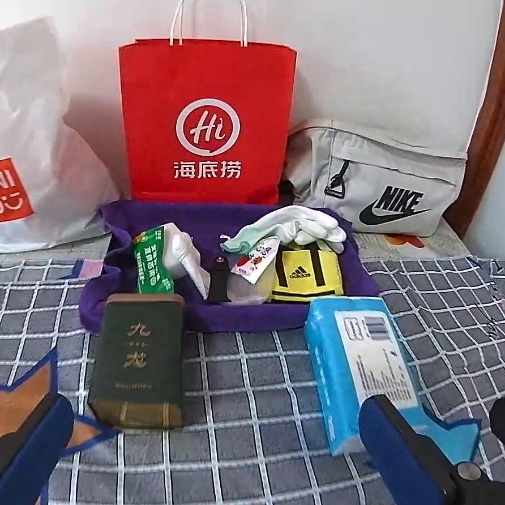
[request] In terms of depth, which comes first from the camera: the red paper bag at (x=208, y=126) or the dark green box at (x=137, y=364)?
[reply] The dark green box is closest.
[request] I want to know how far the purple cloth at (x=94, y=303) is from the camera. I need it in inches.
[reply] It's 14.1 in away.
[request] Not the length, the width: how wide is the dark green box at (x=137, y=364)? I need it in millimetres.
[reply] It measures about 79 mm.
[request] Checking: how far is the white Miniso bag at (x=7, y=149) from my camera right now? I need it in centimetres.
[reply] The depth is 32.4 cm.
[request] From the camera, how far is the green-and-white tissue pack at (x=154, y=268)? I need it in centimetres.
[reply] Estimated at 41.6 cm.
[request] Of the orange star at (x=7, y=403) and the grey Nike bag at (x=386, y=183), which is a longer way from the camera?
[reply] The grey Nike bag is farther.
